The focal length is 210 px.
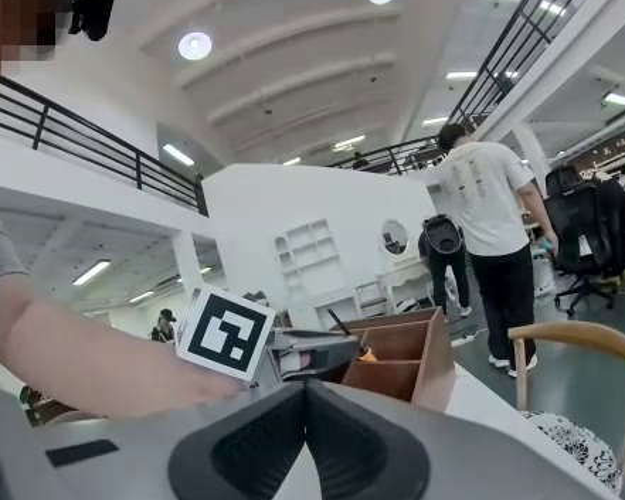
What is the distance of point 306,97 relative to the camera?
5.72m

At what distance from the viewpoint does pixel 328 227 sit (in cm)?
347.3

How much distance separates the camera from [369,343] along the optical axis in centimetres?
28.5

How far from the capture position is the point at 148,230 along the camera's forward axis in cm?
254.4

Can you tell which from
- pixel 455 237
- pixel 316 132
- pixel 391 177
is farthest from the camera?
pixel 316 132

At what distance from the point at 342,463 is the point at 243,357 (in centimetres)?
11.0

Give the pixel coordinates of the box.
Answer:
(431, 346)

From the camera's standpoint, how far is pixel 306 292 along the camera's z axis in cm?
339.2

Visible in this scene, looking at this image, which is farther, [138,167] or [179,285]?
[179,285]

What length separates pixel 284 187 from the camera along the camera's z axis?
3671 mm

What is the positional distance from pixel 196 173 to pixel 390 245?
6.29 m

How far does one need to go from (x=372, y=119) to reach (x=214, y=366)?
356.70 inches

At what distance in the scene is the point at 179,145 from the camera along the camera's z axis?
5160 millimetres

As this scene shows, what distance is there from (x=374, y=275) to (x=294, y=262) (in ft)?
4.33

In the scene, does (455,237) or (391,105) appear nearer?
(455,237)

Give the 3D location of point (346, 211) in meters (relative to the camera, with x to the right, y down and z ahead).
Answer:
(0.557, -0.633, 3.499)

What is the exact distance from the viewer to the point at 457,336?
1.73 m

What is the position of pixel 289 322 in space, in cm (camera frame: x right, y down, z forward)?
(-32.6, 103.7, 293.4)
